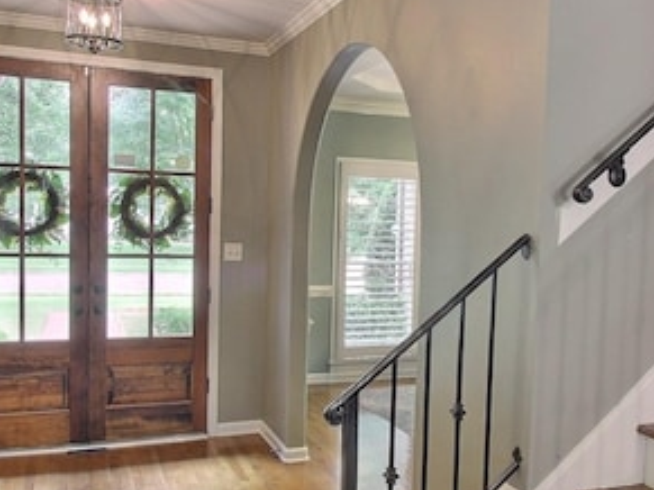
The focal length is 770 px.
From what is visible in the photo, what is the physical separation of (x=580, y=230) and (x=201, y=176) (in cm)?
329

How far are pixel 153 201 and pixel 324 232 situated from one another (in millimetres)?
2340

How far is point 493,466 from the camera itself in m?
2.38

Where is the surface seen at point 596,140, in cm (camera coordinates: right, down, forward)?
(79, -30, 222)

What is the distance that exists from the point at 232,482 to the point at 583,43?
314cm

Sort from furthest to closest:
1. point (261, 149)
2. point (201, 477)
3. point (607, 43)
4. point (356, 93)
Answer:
point (356, 93), point (261, 149), point (201, 477), point (607, 43)

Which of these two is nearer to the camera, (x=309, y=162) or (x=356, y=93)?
(x=309, y=162)

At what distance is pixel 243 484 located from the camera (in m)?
4.30

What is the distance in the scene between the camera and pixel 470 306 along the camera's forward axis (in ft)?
8.35

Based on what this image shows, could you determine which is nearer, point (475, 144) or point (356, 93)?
point (475, 144)

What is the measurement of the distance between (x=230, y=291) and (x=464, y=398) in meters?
2.85

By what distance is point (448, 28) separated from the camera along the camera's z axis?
2749 millimetres

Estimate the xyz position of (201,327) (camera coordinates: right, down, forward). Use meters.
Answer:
(-0.81, 0.54, 5.11)

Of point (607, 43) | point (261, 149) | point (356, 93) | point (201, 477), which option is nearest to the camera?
point (607, 43)

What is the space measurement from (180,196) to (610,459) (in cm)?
344

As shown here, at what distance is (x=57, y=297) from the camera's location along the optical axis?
4.82 meters

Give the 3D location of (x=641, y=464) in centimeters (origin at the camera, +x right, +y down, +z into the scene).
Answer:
(97, 68, 228)

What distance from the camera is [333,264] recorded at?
7.06m

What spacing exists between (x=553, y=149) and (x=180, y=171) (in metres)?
3.28

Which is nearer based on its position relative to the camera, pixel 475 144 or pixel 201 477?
pixel 475 144

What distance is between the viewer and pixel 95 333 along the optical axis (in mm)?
4884

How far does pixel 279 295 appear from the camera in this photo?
499 centimetres

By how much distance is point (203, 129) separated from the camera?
16.7 ft
